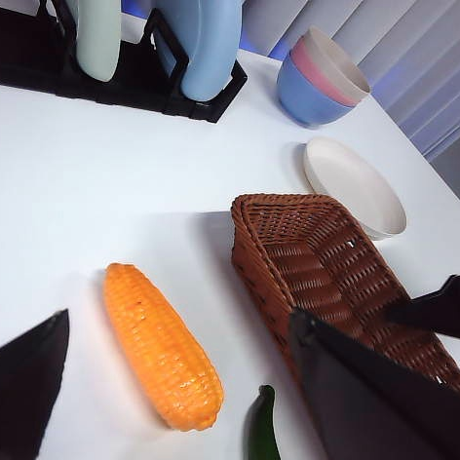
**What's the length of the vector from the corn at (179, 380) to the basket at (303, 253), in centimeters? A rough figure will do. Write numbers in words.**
twenty-eight centimetres

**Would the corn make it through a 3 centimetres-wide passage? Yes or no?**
no

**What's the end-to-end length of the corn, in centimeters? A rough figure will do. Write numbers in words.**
fourteen centimetres

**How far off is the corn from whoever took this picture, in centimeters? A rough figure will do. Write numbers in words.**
thirty centimetres

